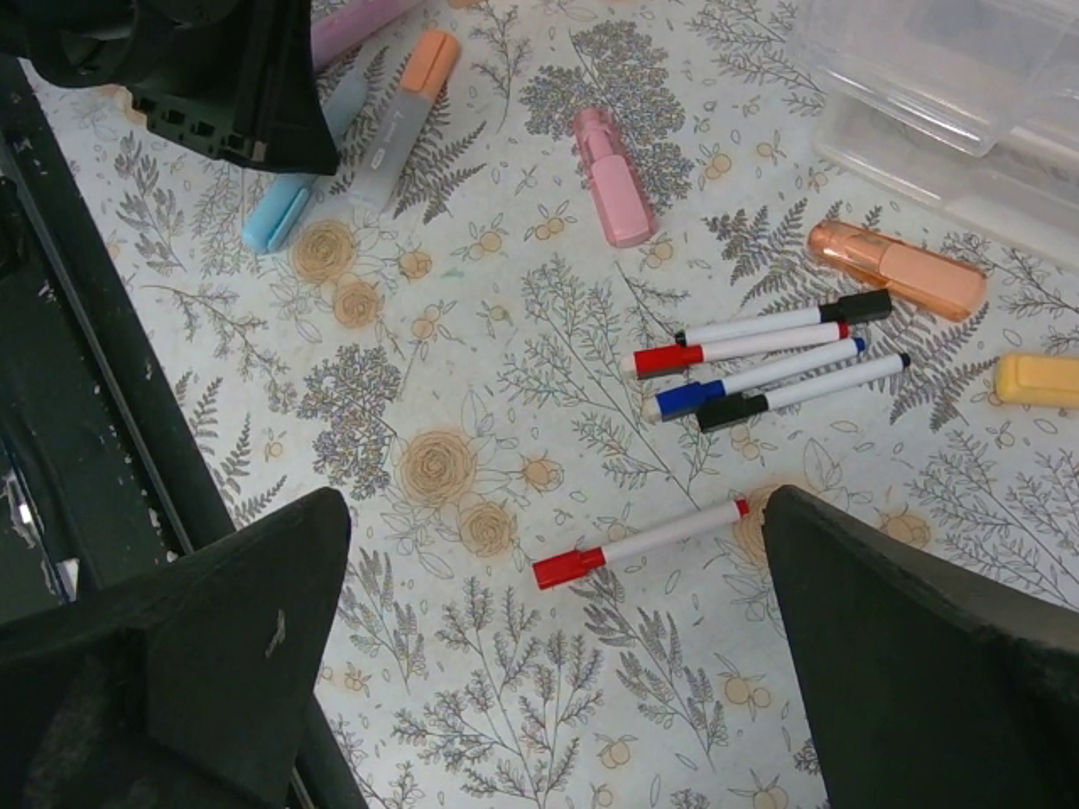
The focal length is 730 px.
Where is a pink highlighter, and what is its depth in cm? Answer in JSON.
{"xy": [623, 210], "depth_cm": 38.3}
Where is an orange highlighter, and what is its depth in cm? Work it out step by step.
Location: (938, 282)
Edges: (814, 227), (981, 302)
Size in the image = √((981 - 814)² + (302 - 227)²) = 183 px
Real size ≈ 8.6 cm
Depth = focal length · real size / size in the image = 730 · 8.6 / 183 = 34.3 cm
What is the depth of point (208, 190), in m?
0.44
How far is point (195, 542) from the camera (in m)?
0.39
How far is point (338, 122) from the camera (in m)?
0.44
